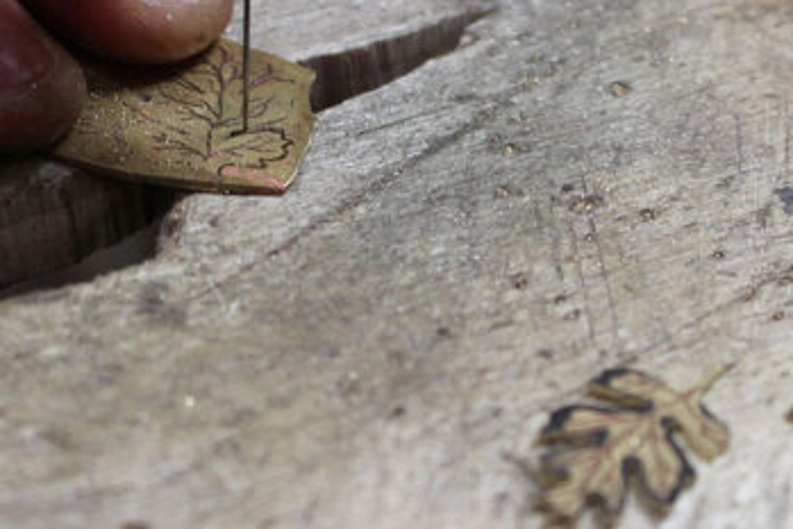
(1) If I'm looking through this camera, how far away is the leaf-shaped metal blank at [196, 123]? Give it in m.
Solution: Approx. 0.200 metres.
